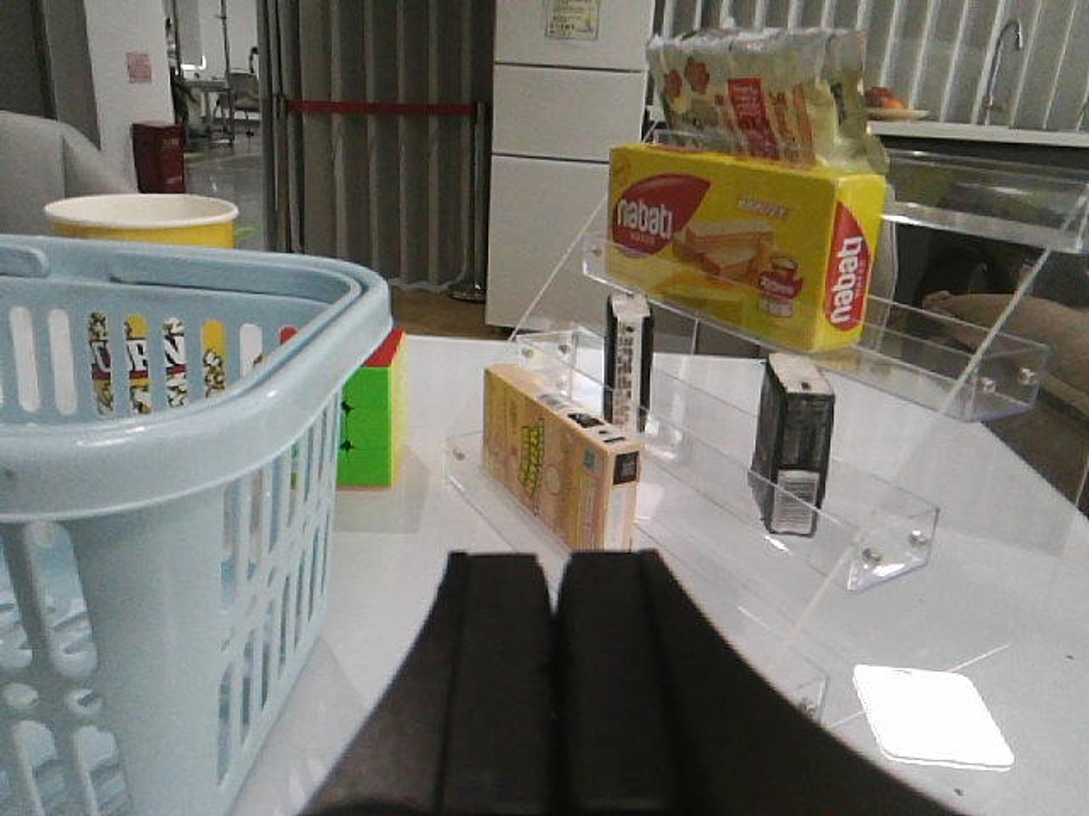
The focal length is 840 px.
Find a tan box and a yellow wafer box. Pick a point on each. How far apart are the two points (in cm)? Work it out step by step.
Tan box: at (562, 459), depth ≈ 50.2 cm
Yellow wafer box: at (758, 245), depth ≈ 46.7 cm
Difference across the image ≈ 16.3 cm
Depth difference = 50.2 - 46.7 = 3.5 cm
Straight-line distance = √(difference across the image² + depth difference²) = √(16.3² + 3.5²) = 16.7 cm
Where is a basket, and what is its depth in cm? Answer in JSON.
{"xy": [167, 480], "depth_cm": 21.5}
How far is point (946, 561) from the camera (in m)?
0.544
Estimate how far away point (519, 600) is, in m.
0.101
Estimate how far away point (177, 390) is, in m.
0.423
